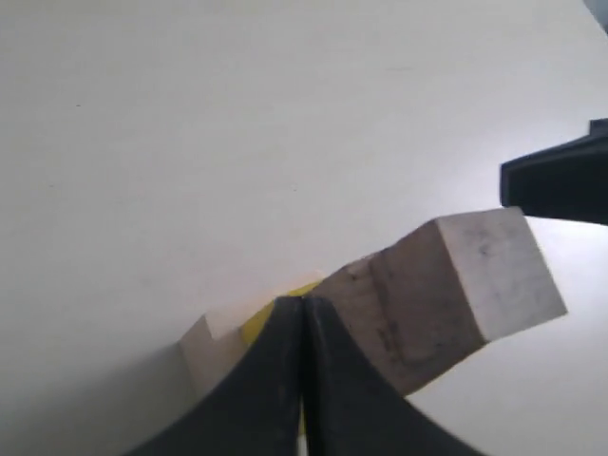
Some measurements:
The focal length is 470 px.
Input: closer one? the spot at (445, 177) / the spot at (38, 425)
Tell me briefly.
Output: Going with the spot at (38, 425).
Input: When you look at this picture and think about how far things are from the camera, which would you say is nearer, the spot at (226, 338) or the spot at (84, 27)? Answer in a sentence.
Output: The spot at (226, 338) is nearer.
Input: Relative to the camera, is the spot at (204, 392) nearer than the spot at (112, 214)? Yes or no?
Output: Yes.
